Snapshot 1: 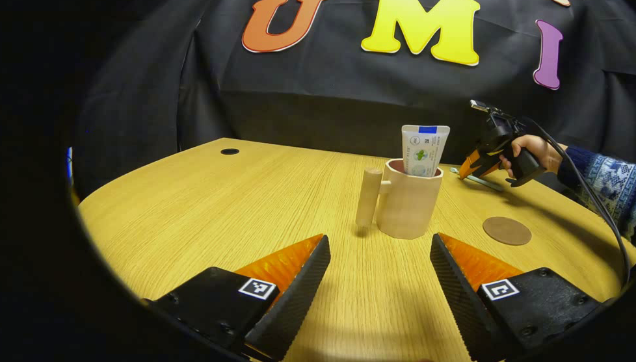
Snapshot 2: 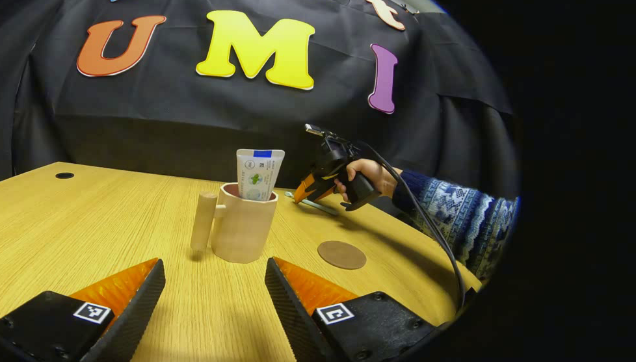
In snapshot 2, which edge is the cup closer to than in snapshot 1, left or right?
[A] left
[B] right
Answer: [A] left
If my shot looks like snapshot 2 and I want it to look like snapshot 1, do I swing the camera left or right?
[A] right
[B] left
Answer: [B] left
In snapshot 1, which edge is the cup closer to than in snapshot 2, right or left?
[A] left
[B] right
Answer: [B] right
